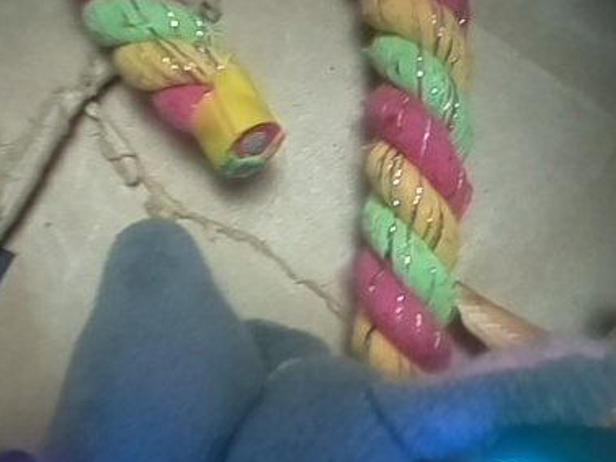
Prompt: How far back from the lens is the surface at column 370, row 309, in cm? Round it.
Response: Roughly 9 cm.

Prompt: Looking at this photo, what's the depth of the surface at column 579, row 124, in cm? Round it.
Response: The camera is 11 cm from the surface at column 579, row 124.

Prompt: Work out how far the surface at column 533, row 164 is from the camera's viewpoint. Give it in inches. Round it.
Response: Somewhere near 4 in.

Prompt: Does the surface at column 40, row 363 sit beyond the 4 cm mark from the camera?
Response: Yep.

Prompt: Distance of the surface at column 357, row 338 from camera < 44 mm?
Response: Nope.

